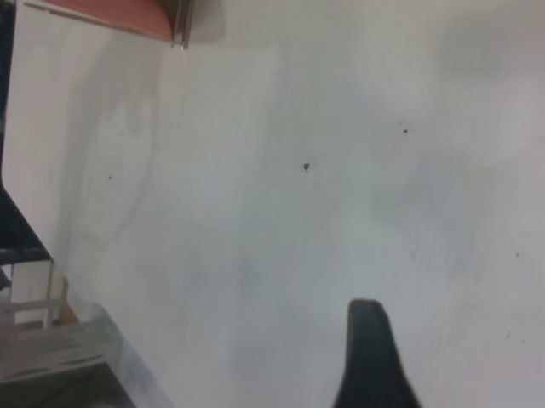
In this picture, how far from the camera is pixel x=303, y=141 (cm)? 31.1
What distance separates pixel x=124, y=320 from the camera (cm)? 50.5
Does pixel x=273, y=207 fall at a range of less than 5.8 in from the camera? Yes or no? No
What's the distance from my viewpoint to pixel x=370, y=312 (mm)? 115
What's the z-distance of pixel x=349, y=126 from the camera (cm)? 28.3
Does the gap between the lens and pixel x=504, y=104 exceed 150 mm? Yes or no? Yes
